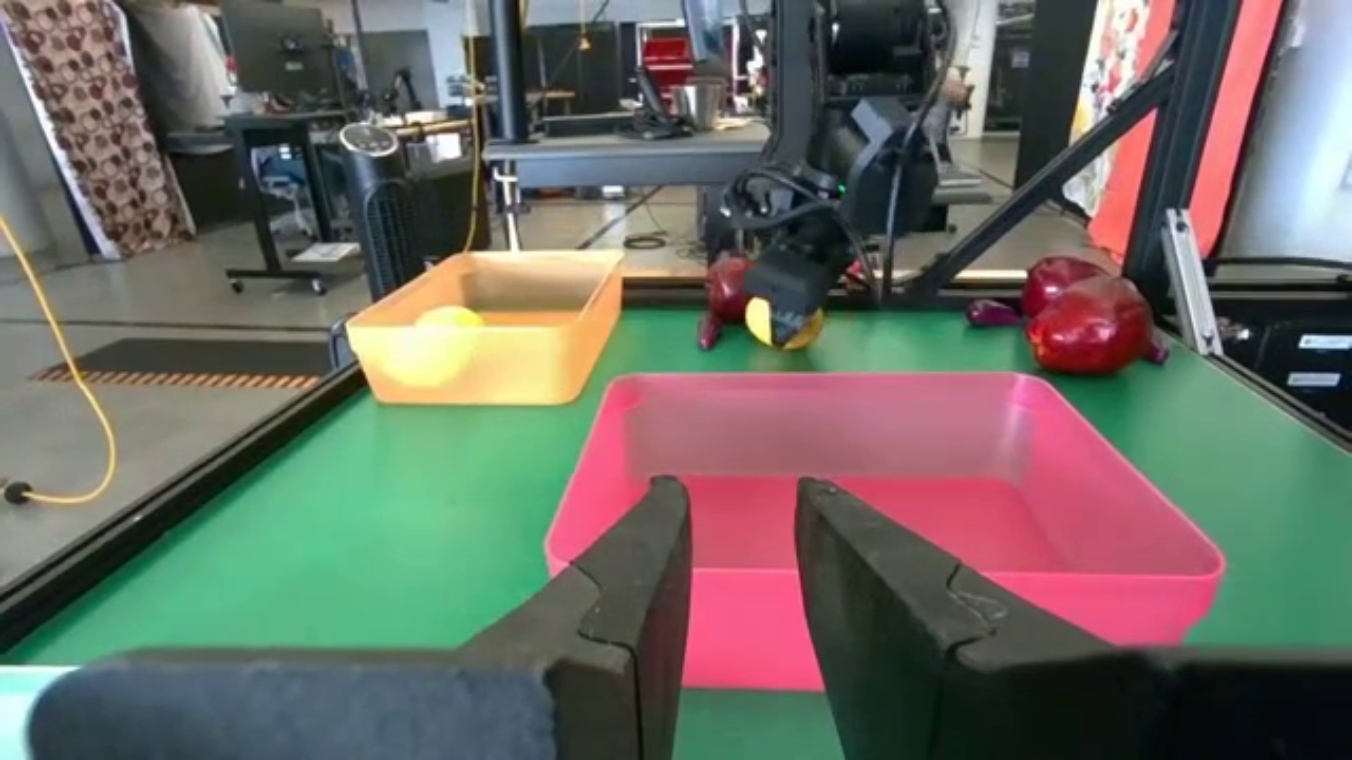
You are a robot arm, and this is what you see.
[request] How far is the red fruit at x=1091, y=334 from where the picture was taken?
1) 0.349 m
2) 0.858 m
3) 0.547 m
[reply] 3)
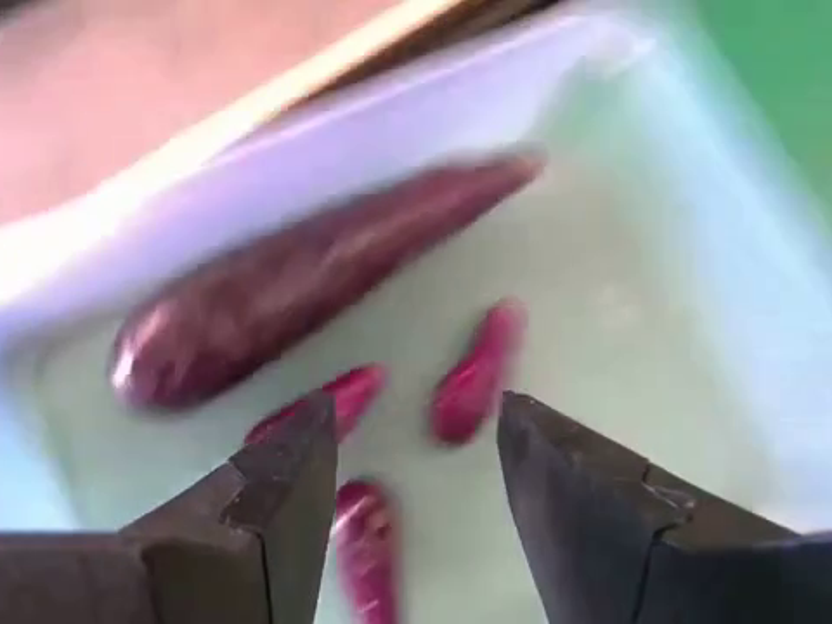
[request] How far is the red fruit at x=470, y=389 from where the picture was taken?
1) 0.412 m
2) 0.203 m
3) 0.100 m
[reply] 2)
